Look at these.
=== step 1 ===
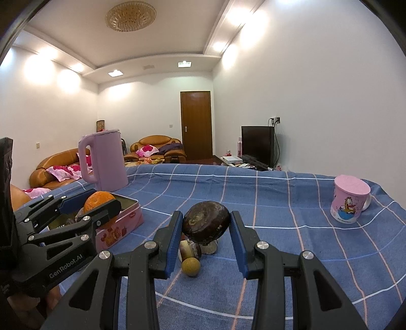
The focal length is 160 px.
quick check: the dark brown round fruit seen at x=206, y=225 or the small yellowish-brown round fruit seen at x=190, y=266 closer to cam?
the dark brown round fruit

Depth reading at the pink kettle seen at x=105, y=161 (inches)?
18.1 inches

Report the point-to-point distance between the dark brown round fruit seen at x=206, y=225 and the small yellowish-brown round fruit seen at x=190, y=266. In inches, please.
4.4 inches

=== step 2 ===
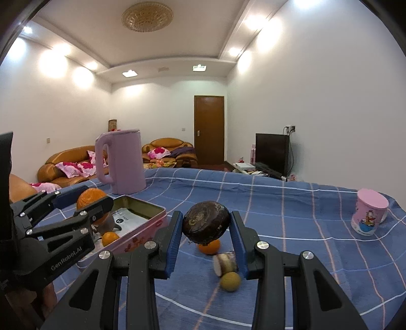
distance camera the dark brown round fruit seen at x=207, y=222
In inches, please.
4.2 inches

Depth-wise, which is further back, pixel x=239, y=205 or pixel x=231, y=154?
pixel x=231, y=154

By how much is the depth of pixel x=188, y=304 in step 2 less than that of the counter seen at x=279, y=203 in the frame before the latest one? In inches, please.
8.7 inches

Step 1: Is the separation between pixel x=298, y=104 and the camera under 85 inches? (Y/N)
Y

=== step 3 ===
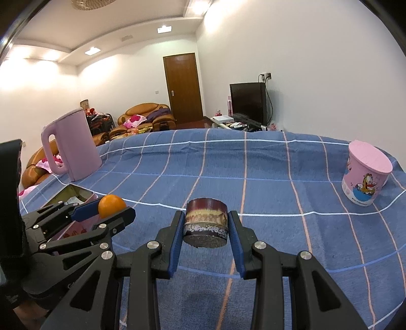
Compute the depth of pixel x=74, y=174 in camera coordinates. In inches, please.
14.4 inches

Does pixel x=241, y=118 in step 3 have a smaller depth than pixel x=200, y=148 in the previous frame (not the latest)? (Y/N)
Y

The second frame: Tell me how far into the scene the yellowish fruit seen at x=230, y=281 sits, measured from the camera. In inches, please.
6.2 inches

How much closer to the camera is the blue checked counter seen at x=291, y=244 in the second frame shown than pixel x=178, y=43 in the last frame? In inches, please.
114.4 inches

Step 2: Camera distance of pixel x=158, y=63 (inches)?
121.5 inches

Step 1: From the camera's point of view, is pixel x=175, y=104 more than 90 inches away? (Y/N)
Y

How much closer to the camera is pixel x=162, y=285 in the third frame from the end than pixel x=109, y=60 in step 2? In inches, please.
91.3 inches

